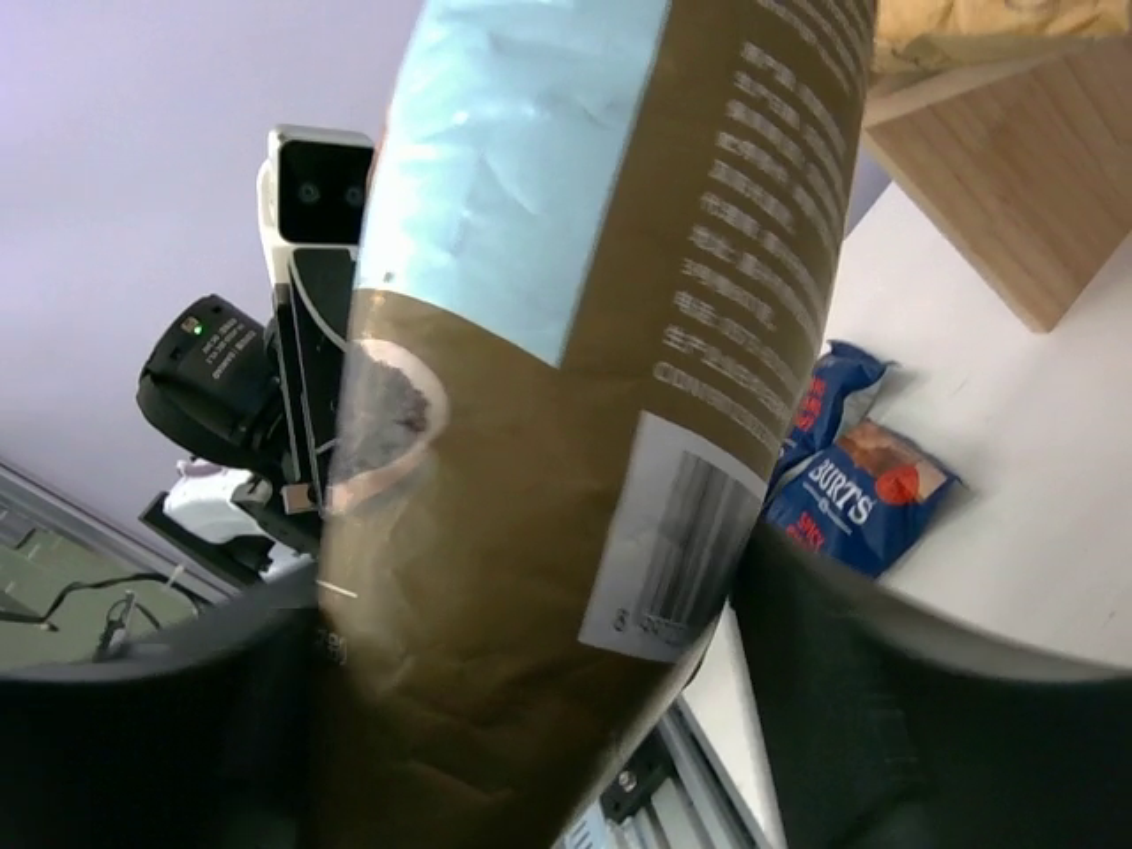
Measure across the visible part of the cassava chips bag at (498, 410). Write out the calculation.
Real span ≈ 6.6 cm
Edges: (344, 388), (776, 451)
Span in the image = √((776 - 344)² + (451 - 388)²) = 437 px
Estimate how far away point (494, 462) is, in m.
0.089
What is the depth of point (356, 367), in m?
0.097
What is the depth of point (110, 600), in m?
0.788
